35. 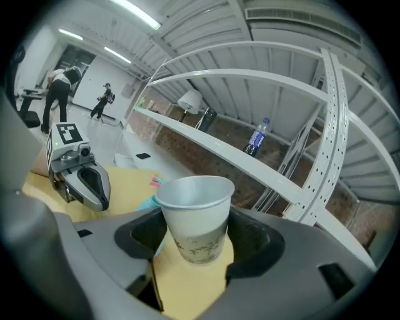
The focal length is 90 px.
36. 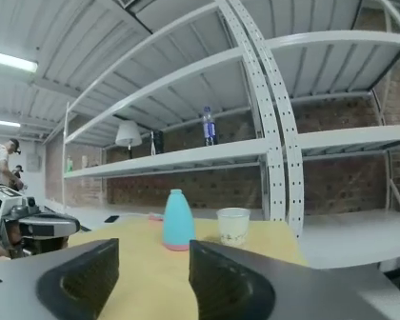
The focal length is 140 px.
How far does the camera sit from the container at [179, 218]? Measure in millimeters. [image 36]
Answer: 317
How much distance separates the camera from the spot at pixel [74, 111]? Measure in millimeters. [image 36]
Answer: 1320
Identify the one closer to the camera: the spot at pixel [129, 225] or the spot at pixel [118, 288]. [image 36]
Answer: spot at pixel [118, 288]
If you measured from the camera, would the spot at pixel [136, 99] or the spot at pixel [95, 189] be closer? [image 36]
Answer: spot at pixel [136, 99]
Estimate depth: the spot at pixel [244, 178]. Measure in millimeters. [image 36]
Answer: 1161
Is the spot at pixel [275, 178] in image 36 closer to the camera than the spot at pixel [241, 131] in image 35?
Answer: yes
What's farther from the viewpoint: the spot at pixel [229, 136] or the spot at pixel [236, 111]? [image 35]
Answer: spot at pixel [229, 136]
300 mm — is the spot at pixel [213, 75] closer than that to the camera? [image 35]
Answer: no
